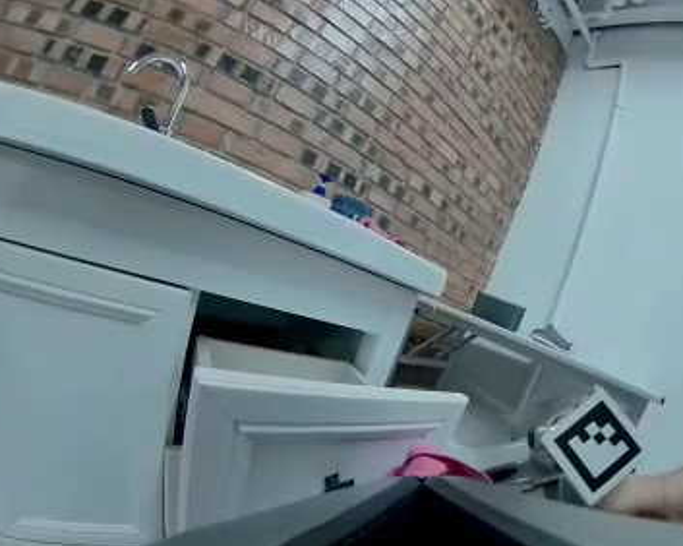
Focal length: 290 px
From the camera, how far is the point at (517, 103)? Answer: Its depth is about 115.8 cm.
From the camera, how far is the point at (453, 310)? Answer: Its depth is about 73.8 cm.
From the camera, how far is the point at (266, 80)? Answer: Its depth is about 75.0 cm.
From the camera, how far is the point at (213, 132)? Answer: Its depth is about 72.8 cm.
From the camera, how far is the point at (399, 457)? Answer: Its depth is about 27.4 cm.
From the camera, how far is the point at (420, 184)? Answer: Its depth is about 102.5 cm.
